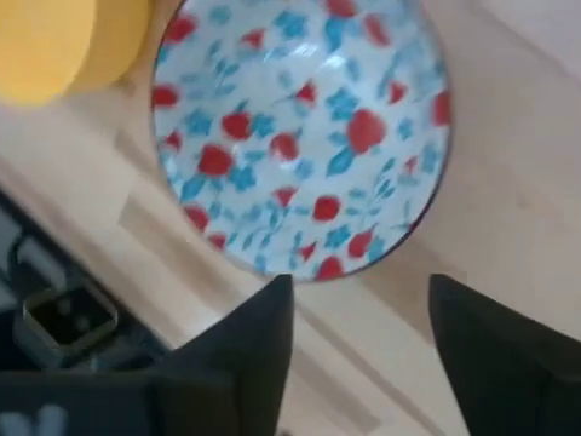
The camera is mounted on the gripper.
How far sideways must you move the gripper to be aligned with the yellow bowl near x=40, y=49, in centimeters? left 17.6 centimetres
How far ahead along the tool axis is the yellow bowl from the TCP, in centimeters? approximately 15.1 centimetres
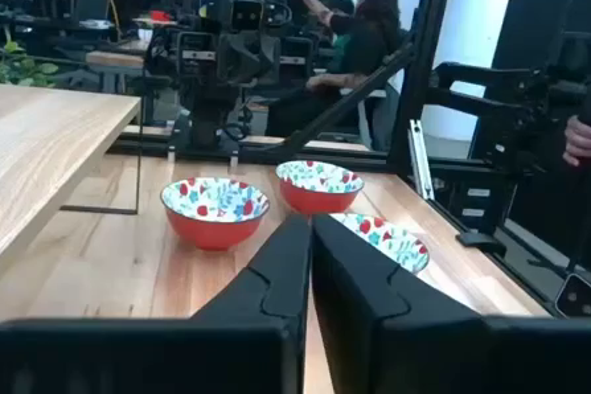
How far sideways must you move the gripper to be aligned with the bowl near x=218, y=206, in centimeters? left 7.8 centimetres
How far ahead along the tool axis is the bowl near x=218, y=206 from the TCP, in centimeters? approximately 37.9 centimetres
